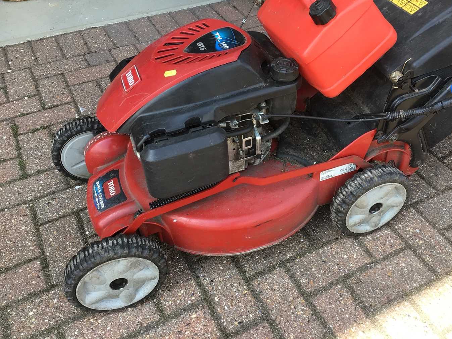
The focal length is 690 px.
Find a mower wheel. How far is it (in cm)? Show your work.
Position in the image: (114, 272)
Edge pixels: (64, 288), (165, 255)
Apparent size = √((165 − 64)² + (288 − 255)²) = 106 px
Real size ≈ 19.7 cm
Depth = focal length × real size ÷ apparent size = 690 × 19.7 ÷ 106 = 128.2 cm
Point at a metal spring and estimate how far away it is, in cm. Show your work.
Position in the image: (178, 197)
Edge pixels: (149, 206), (216, 183)
Apparent size = √((216 − 149)² + (206 − 183)²) = 71 px
Real size ≈ 13.3 cm
Depth = focal length × real size ÷ apparent size = 690 × 13.3 ÷ 71 = 129.3 cm
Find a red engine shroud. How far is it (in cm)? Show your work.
Position in the image: (162, 70)
Edge pixels: (96, 114), (233, 25)
Apparent size = √((233 − 96)² + (114 − 25)²) = 163 px
Real size ≈ 29.5 cm
Depth = focal length × real size ÷ apparent size = 690 × 29.5 ÷ 163 = 124.9 cm
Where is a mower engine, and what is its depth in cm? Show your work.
Position in the image: (200, 104)
Edge pixels: (132, 141), (287, 58)
Apparent size = √((287 − 132)² + (141 − 58)²) = 176 px
Real size ≈ 31.1 cm
Depth = focal length × real size ÷ apparent size = 690 × 31.1 ÷ 176 = 121.9 cm
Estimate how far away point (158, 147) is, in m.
1.15
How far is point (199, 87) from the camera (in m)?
1.21
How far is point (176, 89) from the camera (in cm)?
119.9
